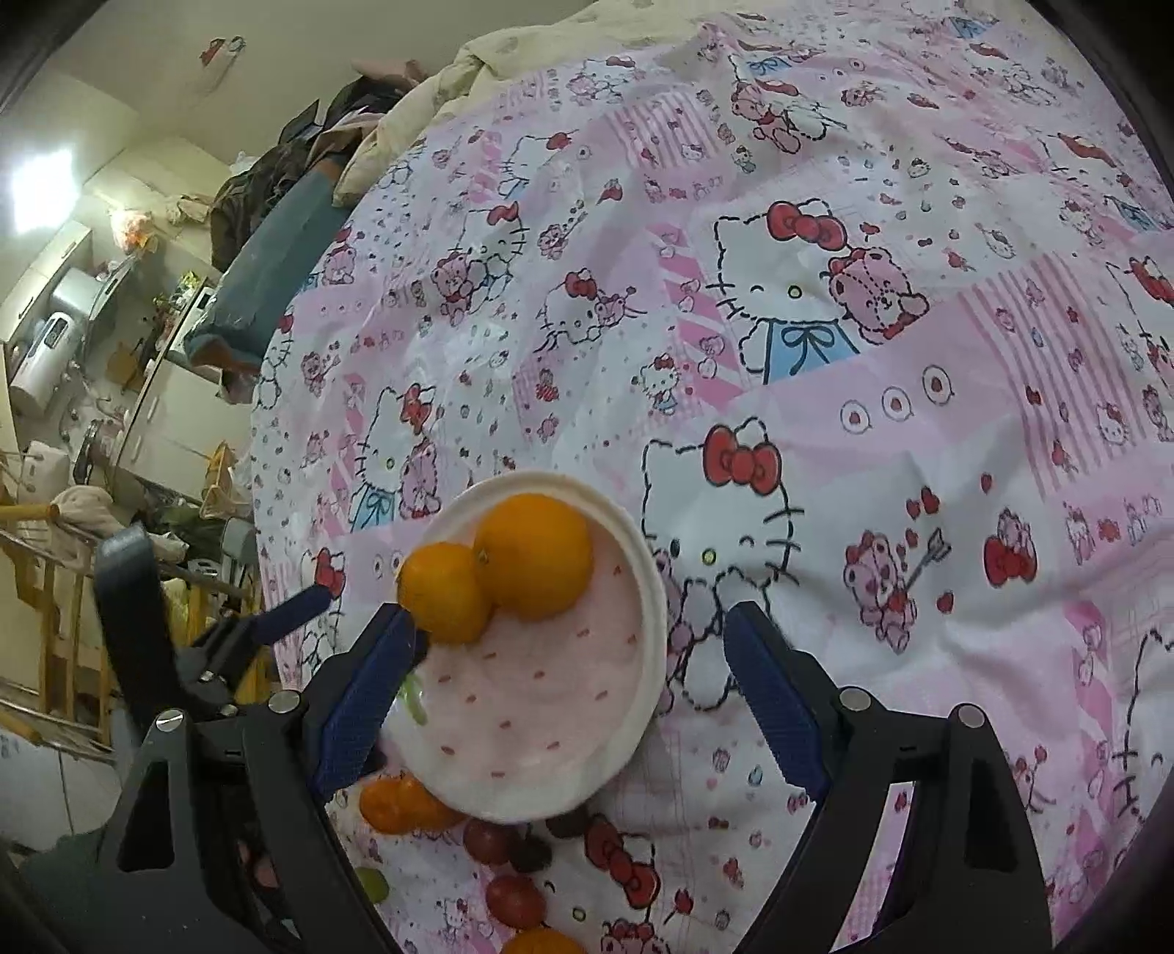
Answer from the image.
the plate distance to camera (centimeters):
22.9
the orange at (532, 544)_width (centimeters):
5.8
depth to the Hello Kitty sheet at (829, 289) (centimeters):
19.5
